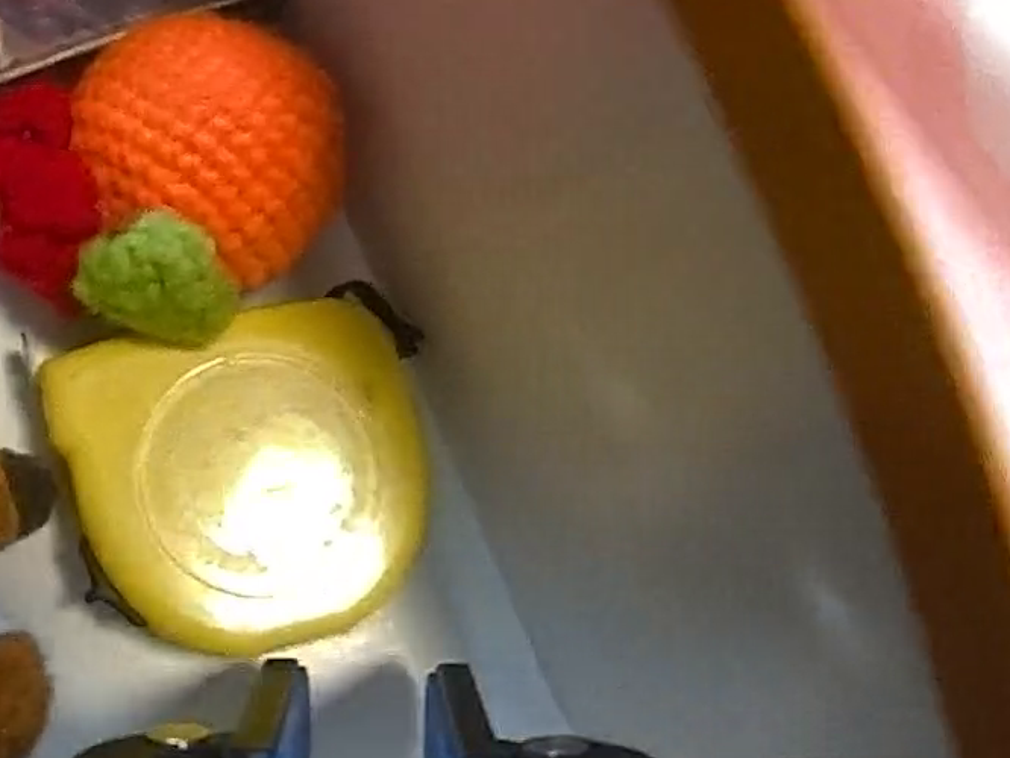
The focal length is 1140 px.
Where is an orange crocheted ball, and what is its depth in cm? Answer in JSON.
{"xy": [213, 122], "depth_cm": 17.3}
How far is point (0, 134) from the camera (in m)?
0.181
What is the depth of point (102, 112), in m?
0.175
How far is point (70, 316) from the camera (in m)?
0.197
